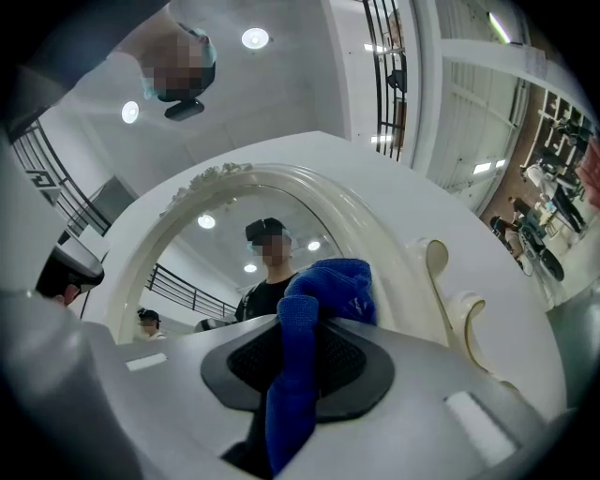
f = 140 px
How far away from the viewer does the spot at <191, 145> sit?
approximately 270.7 centimeters

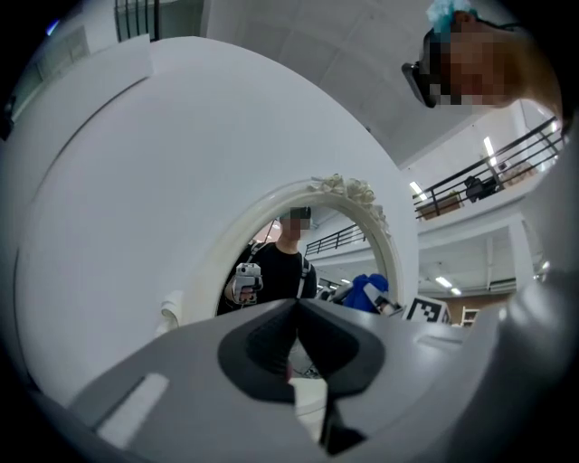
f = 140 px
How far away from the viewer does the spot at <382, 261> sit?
approximately 38.4 centimeters

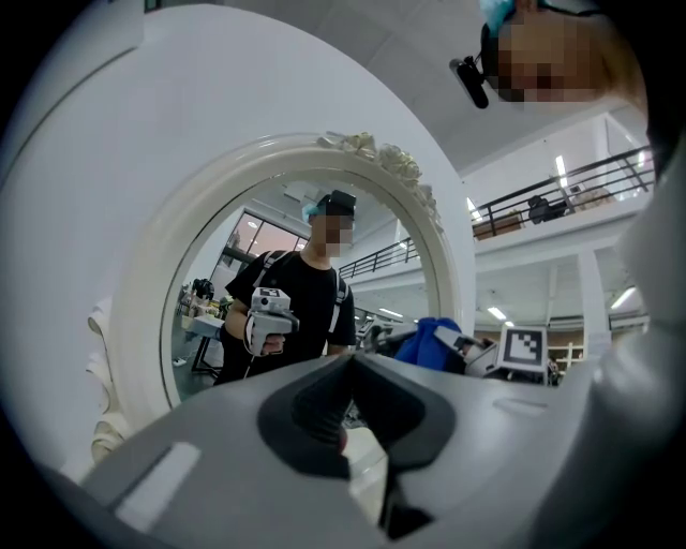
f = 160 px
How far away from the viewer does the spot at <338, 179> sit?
approximately 27.7 centimeters

